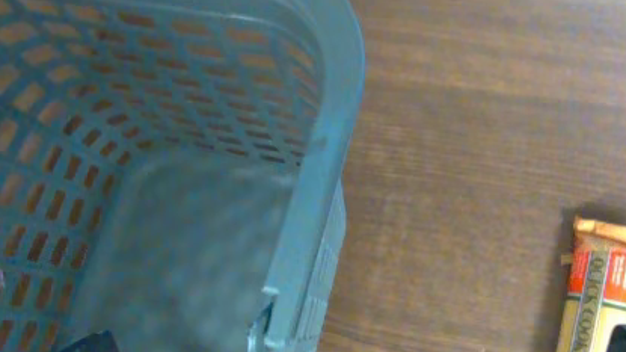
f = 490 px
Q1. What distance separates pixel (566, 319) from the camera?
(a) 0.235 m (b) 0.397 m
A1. (b)

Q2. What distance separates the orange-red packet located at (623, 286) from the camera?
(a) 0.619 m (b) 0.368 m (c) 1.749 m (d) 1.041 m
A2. (b)

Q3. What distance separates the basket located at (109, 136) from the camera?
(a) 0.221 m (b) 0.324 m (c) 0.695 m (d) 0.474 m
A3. (d)

